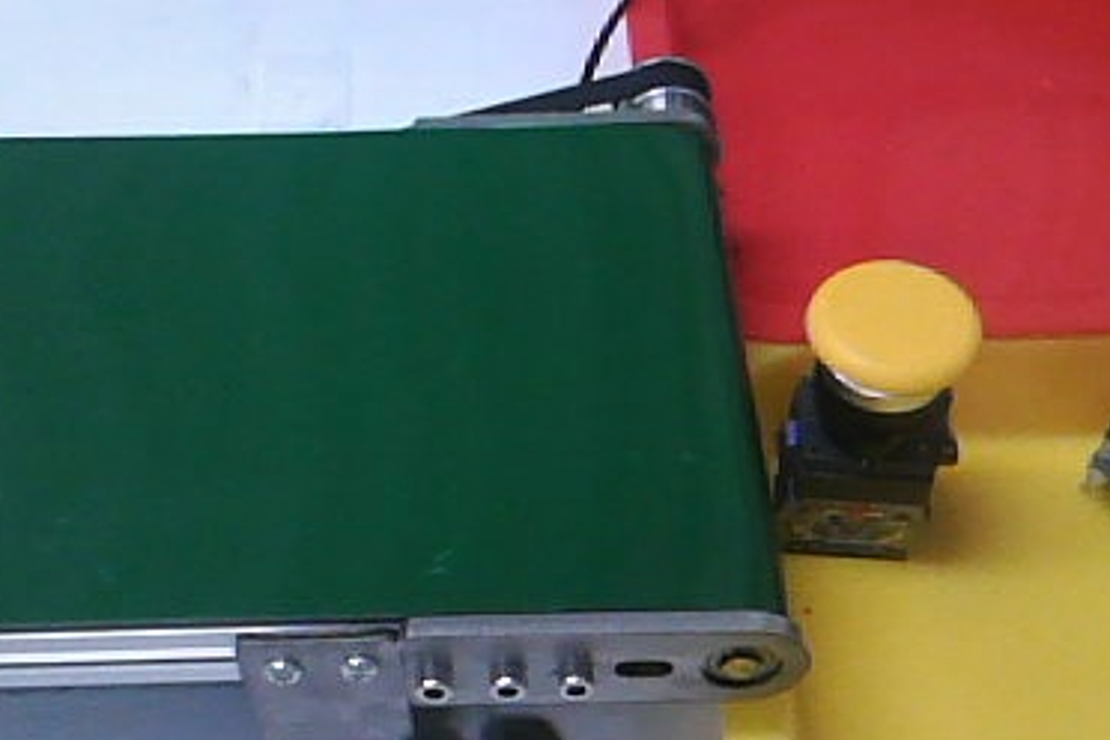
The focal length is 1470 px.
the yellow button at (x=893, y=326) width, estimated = 0.037 meters.
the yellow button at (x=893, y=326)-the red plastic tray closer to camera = The yellow button.
